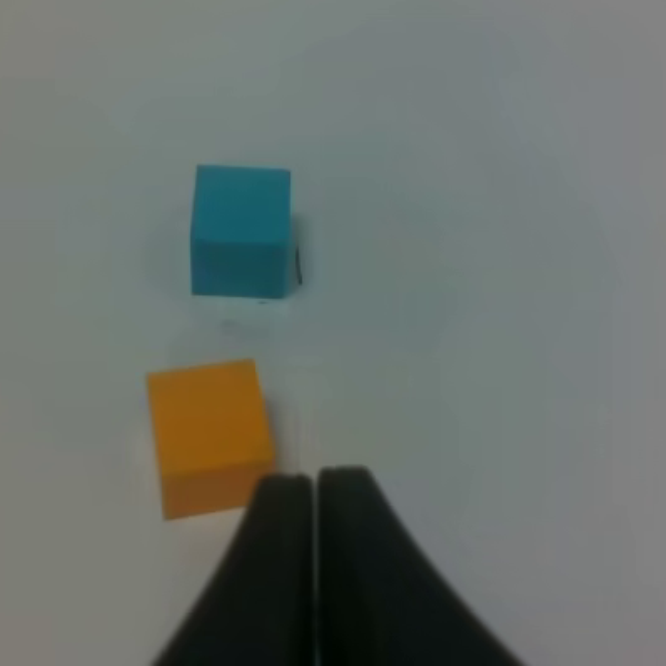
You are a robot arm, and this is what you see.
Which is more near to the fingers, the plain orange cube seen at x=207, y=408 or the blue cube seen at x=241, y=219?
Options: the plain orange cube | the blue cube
the plain orange cube
